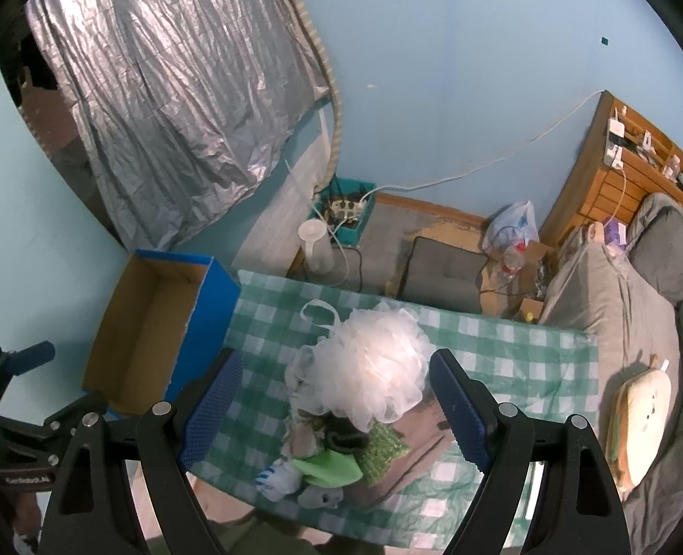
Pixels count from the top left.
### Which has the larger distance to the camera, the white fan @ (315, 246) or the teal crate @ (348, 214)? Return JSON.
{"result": "teal crate"}

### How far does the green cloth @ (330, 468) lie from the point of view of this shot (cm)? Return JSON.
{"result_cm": 28.2}

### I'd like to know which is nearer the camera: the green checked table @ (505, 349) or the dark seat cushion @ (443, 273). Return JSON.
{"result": "green checked table"}

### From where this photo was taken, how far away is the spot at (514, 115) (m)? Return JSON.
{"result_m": 0.789}

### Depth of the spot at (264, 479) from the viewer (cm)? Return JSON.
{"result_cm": 28.2}

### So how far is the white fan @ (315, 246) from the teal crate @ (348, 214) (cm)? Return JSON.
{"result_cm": 34.2}

